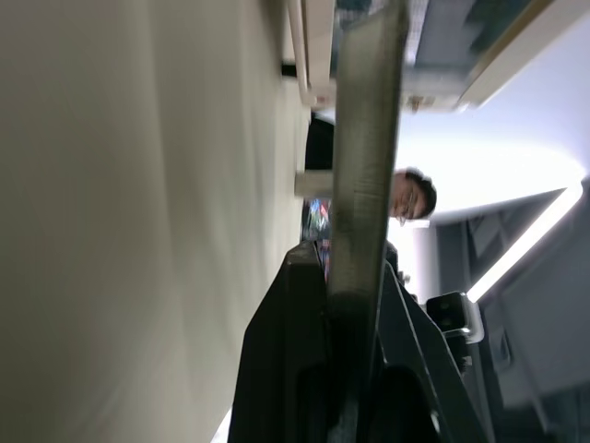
From the camera, how far is pixel (x=238, y=401)? (Unit: cm) No need to be exact.

6 cm

What is the depth value of pixel (x=252, y=329)? (Unit: cm) No need to be exact.

7 cm

Pixel (x=398, y=327) — depth? (Unit: cm) No need to be exact.

6 cm

